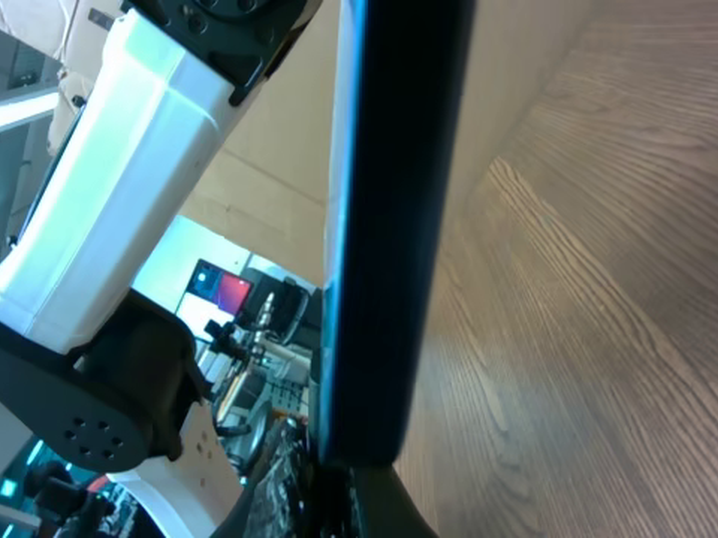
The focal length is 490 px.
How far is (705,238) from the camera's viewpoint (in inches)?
14.16

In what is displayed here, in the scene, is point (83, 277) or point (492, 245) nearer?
point (83, 277)

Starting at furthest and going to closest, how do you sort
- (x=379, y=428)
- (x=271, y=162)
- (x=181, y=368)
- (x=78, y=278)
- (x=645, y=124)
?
1. (x=271, y=162)
2. (x=645, y=124)
3. (x=181, y=368)
4. (x=78, y=278)
5. (x=379, y=428)

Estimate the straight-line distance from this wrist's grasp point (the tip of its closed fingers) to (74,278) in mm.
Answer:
203

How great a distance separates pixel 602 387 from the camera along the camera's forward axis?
0.376 m

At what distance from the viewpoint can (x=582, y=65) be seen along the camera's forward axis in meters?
0.679

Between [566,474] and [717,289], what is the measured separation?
16.8 cm

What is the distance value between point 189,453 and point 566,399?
29.5 centimetres

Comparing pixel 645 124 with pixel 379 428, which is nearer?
pixel 379 428

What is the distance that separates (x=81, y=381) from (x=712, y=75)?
1.793ft

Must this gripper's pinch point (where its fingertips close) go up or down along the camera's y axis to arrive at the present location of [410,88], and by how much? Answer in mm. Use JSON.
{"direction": "up", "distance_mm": 50}

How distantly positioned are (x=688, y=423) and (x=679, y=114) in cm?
29.2

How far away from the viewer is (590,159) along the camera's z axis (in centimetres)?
54.5

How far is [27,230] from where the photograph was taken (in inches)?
9.28

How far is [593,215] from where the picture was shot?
492 millimetres

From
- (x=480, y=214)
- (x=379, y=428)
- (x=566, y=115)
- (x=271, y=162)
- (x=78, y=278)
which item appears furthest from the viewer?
(x=271, y=162)

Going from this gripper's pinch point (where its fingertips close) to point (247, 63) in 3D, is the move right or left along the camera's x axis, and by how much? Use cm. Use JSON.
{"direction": "left", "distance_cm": 4.1}

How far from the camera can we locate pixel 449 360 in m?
0.608

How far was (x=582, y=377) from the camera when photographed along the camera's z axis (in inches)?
15.73

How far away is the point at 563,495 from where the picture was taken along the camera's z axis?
14.22 inches

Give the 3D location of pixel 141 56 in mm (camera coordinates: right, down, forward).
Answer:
(-89, -87, 192)

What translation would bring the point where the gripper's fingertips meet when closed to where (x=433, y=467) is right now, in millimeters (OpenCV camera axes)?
(84, 181, 435)

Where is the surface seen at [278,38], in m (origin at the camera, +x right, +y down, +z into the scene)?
(-0.032, -0.091, 0.188)

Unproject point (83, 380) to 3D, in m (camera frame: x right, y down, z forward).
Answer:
(-0.151, 0.061, 0.258)

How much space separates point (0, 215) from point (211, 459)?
170.03 inches

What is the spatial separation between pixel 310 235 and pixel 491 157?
13.21 inches
